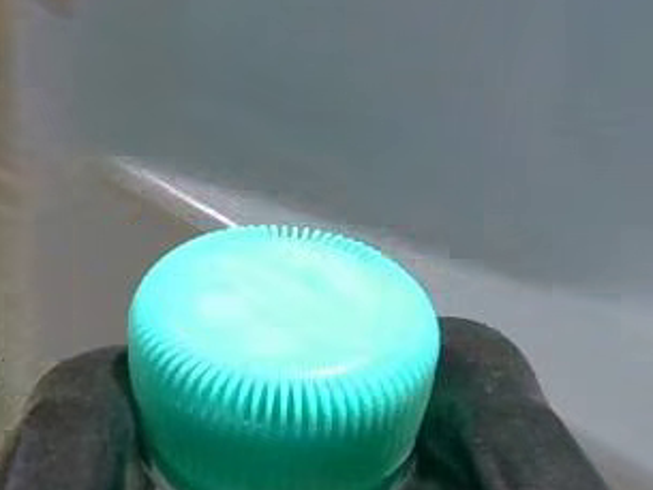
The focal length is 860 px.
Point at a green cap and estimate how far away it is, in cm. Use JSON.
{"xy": [283, 343], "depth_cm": 7.6}
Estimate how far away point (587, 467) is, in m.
0.067
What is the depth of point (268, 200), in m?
0.285
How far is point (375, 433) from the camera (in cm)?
7.4
